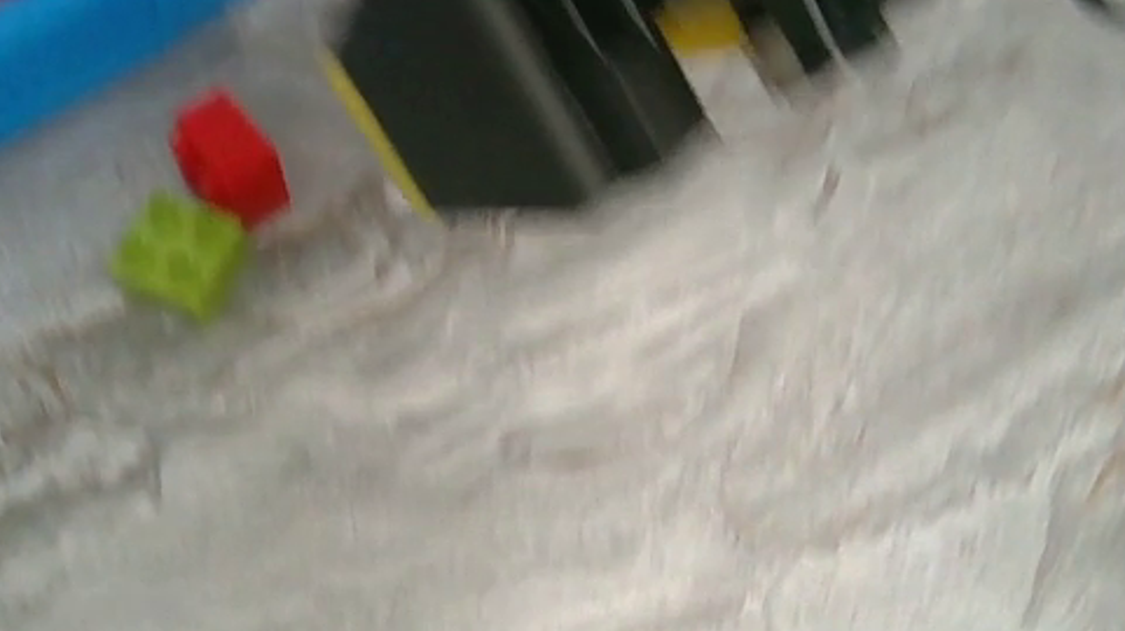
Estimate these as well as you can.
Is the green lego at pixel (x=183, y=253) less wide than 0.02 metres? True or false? False.
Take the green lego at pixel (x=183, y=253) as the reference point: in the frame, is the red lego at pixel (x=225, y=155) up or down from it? Up.
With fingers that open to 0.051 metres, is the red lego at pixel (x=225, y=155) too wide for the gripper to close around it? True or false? False.
